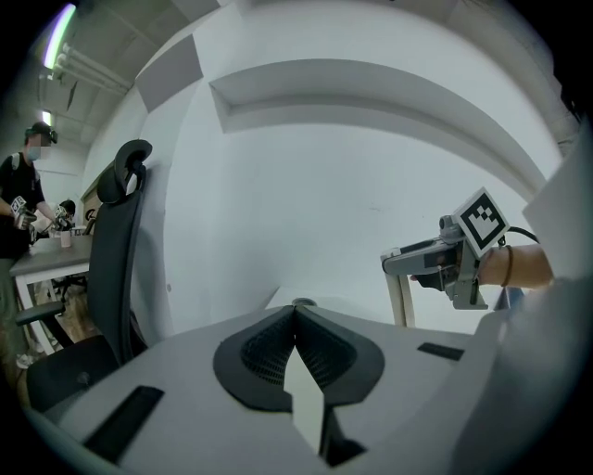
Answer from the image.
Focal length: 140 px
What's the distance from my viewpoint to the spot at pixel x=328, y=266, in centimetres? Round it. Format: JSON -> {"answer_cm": 42}
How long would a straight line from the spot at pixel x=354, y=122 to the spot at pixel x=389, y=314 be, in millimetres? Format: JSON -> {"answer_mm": 662}
